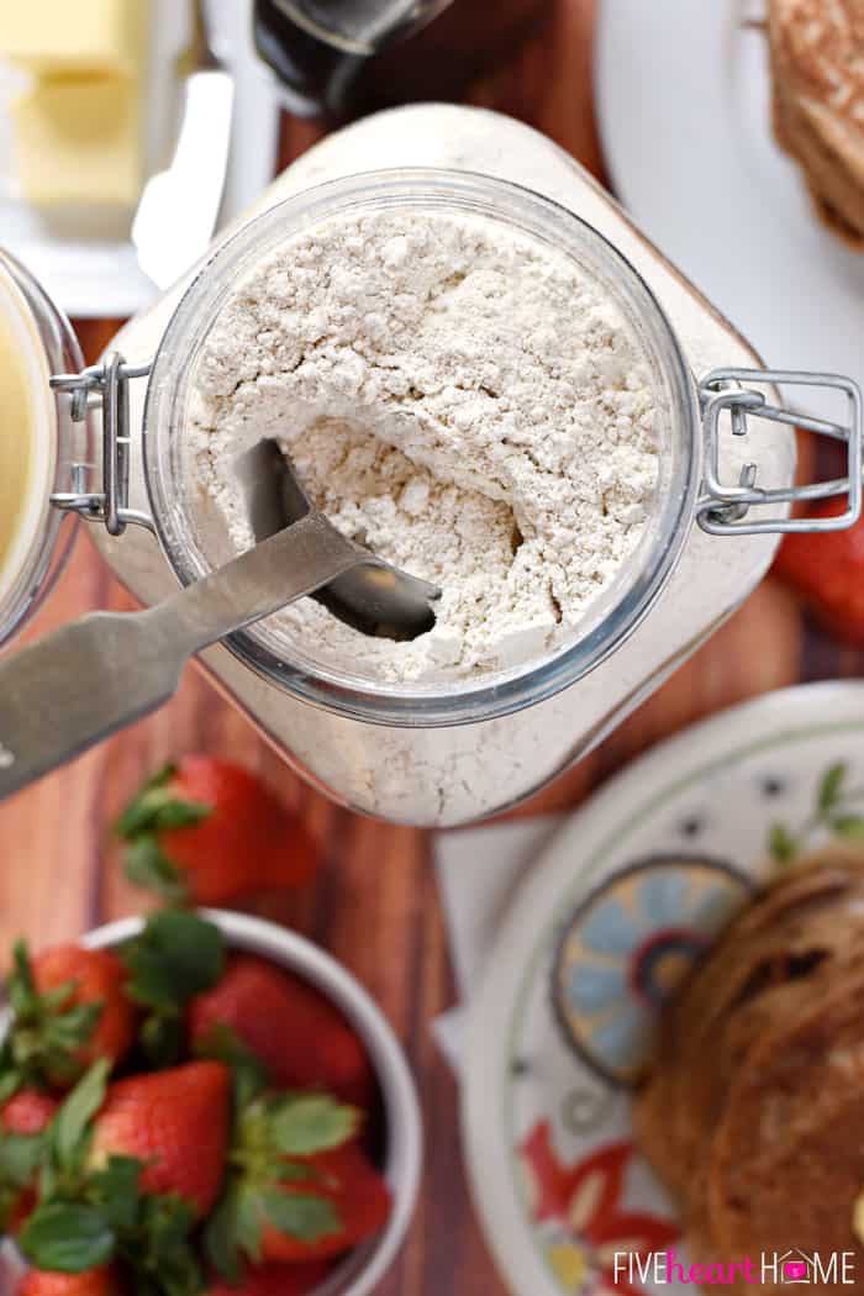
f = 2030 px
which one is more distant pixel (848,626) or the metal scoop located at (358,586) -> pixel (848,626)
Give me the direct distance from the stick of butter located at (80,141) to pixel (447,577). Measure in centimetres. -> 20
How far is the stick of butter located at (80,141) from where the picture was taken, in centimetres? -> 51
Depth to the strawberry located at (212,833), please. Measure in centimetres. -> 52
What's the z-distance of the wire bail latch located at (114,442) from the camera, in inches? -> 15
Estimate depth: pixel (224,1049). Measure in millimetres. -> 504
